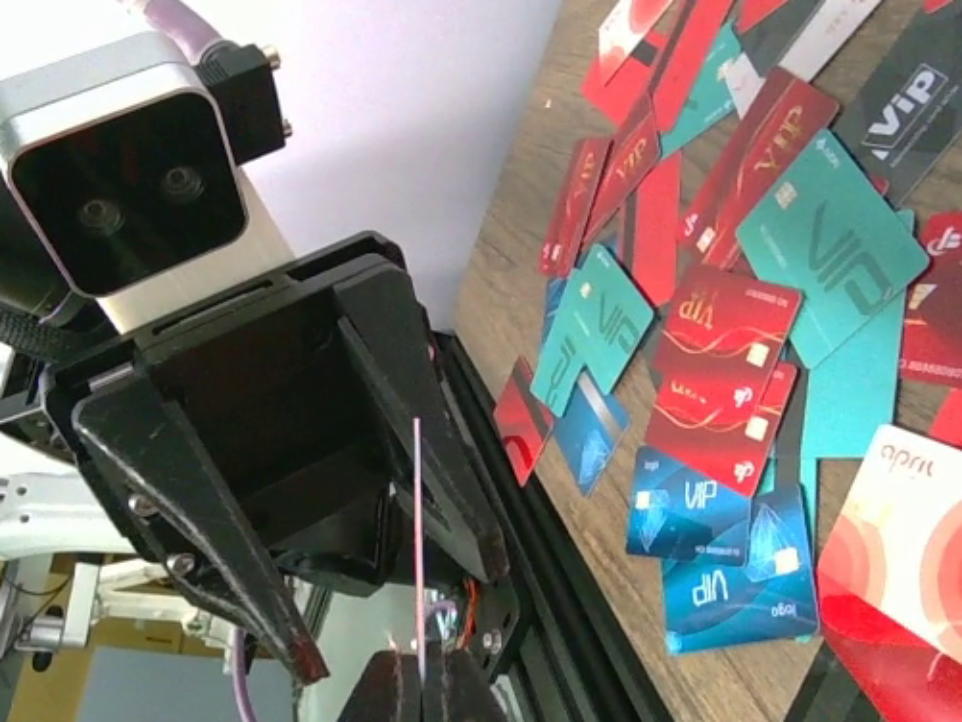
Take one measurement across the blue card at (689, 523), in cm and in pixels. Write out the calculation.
True size ~ 3.8 cm
Opposite edges: (685, 559), (695, 473)
Size in the image = sqrt((695 - 685)**2 + (559 - 473)**2) = 87 px
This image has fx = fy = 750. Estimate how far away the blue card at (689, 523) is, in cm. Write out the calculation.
Depth = focal length * true size / size in the image = 750 * 3.8 / 87 = 32.8 cm
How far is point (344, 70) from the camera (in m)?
0.655
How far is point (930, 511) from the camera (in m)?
0.222
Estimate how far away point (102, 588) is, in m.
0.953
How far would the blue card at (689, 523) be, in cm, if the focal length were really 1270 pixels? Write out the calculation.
Depth = focal length * true size / size in the image = 1270 * 3.8 / 87 = 55.5 cm
